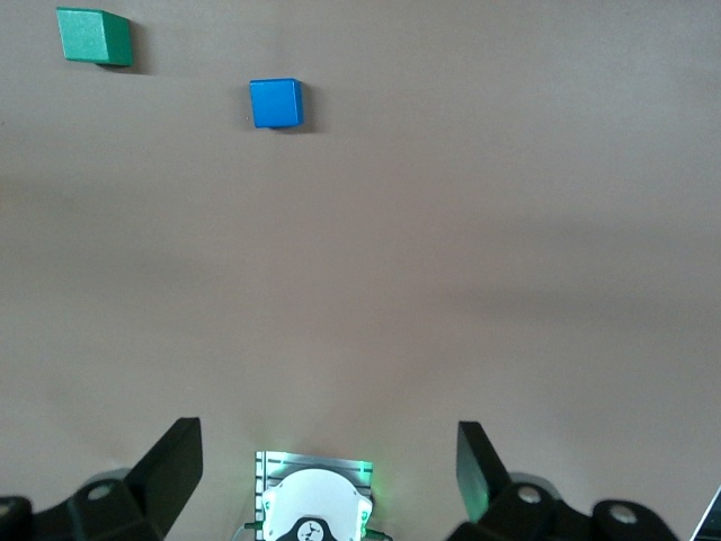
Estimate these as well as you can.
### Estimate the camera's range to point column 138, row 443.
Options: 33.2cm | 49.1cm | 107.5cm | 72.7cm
72.7cm

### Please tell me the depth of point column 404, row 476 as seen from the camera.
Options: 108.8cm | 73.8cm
73.8cm

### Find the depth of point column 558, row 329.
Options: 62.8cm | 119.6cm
62.8cm

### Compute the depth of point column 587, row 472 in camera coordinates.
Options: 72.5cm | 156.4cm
72.5cm

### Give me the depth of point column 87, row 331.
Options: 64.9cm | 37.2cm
64.9cm

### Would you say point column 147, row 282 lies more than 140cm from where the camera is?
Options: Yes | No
No

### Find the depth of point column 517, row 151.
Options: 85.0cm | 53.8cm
53.8cm

